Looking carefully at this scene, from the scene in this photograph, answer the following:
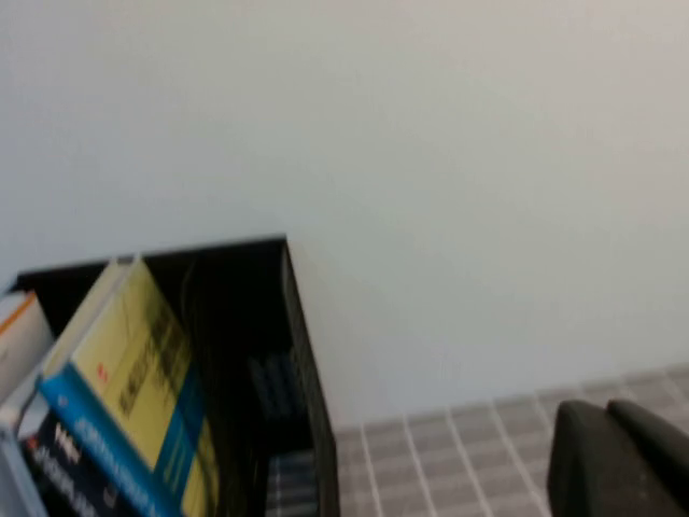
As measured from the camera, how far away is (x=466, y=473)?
2.122 feet

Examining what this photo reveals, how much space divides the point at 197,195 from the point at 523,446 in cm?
40.8

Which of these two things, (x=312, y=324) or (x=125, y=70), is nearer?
(x=125, y=70)

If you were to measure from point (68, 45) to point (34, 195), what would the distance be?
135mm

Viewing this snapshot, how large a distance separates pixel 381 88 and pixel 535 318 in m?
0.296

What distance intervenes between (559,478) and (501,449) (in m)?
0.588

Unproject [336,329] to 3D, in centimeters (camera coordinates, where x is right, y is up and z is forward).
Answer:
(-0.5, -5.7, 67.3)

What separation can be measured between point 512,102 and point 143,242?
14.08 inches

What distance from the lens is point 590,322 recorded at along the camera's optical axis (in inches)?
27.55

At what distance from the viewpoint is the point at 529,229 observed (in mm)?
641

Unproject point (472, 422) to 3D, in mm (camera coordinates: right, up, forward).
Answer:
(142, -161, 710)

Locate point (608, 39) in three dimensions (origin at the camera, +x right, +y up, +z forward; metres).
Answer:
(0.229, 0.201, 0.564)

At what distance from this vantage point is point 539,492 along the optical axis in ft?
2.006

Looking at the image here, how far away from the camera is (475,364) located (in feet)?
2.331

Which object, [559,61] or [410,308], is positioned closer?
[559,61]

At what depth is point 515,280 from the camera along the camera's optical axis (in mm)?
666

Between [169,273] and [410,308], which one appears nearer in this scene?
[169,273]

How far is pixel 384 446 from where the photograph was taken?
27.53 inches

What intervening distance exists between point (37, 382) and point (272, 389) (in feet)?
0.899

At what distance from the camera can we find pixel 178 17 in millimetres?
525

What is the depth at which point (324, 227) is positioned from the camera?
61.8cm
